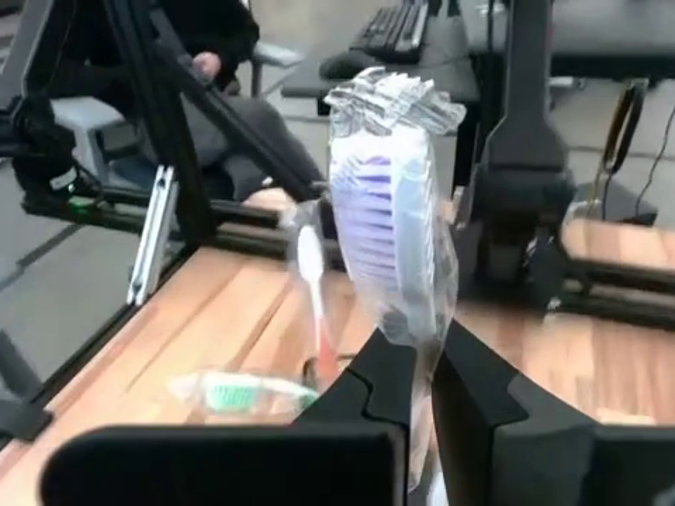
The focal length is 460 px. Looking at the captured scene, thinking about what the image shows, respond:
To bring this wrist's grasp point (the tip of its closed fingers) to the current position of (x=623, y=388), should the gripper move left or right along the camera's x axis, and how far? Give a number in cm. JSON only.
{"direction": "right", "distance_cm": 22.6}

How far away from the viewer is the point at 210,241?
577 millimetres

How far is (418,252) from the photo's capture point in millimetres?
80

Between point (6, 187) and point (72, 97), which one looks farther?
point (6, 187)

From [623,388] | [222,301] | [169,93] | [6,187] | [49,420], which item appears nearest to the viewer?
[623,388]

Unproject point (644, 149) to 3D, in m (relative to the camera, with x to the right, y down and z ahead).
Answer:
(1.716, -0.578, 2.398)

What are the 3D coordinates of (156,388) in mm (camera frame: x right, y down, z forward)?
(-158, 120, 416)

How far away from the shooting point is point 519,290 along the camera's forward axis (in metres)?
0.443

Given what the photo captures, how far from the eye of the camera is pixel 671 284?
0.437 m

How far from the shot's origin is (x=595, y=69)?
27.69 inches

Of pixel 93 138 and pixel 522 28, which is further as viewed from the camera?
pixel 93 138

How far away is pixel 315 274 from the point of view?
27.0cm

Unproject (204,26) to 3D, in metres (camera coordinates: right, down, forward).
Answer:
(-0.393, -0.678, 1.395)

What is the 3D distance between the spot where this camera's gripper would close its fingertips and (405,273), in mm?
31

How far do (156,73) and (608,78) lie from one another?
0.680m

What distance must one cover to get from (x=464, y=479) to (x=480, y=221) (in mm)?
390

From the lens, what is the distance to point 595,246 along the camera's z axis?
1.692 ft

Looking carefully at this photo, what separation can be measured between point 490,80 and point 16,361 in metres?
0.966

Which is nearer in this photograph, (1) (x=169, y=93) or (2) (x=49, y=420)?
(2) (x=49, y=420)

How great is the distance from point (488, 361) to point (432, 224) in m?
0.026

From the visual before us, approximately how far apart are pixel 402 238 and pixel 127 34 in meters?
0.448

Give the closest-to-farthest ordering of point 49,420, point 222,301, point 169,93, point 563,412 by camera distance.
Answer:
1. point 563,412
2. point 49,420
3. point 169,93
4. point 222,301

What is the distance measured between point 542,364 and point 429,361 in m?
0.362

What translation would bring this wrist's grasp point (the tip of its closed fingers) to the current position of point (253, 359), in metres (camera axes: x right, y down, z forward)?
(-0.097, 0.080, 0.326)

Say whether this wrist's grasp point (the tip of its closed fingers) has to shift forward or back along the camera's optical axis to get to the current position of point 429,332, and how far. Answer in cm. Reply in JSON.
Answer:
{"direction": "back", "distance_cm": 2.0}

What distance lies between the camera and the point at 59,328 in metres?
1.602

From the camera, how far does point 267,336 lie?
1.492ft
